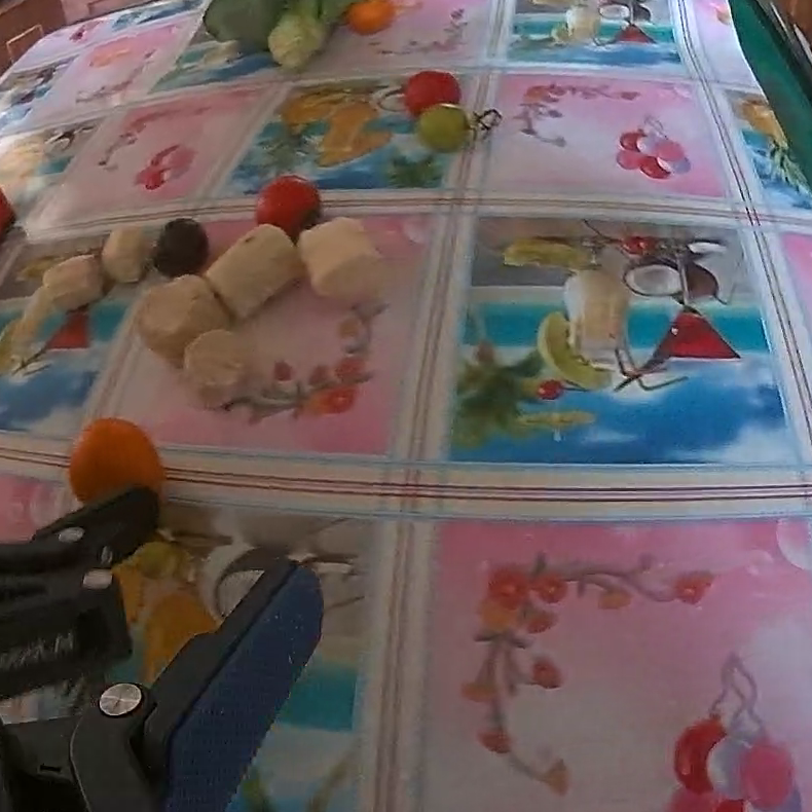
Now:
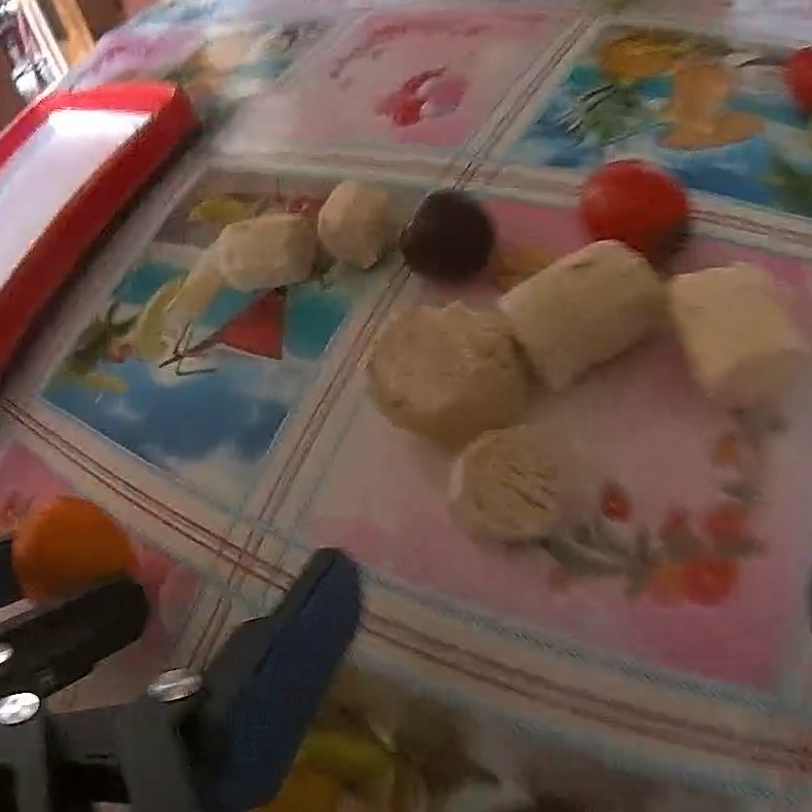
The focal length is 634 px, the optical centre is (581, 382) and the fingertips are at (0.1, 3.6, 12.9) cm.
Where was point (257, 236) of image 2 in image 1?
[65, 272]
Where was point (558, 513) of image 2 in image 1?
[241, 373]
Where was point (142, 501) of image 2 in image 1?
[12, 454]
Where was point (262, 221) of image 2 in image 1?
[67, 262]
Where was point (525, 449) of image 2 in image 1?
[223, 343]
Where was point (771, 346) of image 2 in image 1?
[349, 257]
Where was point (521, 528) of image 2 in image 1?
[224, 388]
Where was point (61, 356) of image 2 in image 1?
out of view
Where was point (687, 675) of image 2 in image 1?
[331, 454]
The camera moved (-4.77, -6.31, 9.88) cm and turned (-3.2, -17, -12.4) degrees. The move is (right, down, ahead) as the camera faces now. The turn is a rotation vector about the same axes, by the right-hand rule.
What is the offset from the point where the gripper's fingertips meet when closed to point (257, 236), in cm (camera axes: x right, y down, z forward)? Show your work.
In image 1: (65, 272)
Lens distortion: too large to triangulate
Estimated depth: about 17.8 cm
Right of the camera: about -10.2 cm
Down from the camera: about -4.6 cm
From the fingertips = (right, down, depth) - fingertips = (-10.2, -4.6, 17.8) - (0.1, 3.6, 12.9) = (-10.3, -8.2, 4.9) cm
Would the fingertips close on that exact spot? no
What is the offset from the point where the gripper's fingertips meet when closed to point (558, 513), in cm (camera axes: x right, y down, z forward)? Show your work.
In image 1: (241, 373)
Lens distortion: large, but it mostly cancels out here
Without the rotation = (241, 373) rotated by (3.2, 17, 12.4) degrees = (465, 293)
Disparity in y = 293 - 513 = -220 px
Pixels from centre = 293 - 382 = -89 px
Depth = (focal length * move down - pixels from centre * move ahead) / disparity = (634 * (-6.31) - (-89) * 9.88) / (-220) = (-4000.54 - (-879.32)) / (-220) = -3121.22 / (-220) = 14.2 cm
Right of the camera = (x - centre x) * depth / focal length = (558 - 581) * 14.2 / 634 = -0.5 cm
Down from the camera = (y - centre y) * depth / focal length = (513 - 382) * 14.2 / 634 = 2.9 cm
From the fingertips = (right, down, depth) - fingertips = (-0.5, 2.9, 14.2) - (0.1, 3.6, 12.9) = (-0.6, -0.7, 1.3) cm
Would the fingertips close on that exact spot? maybe
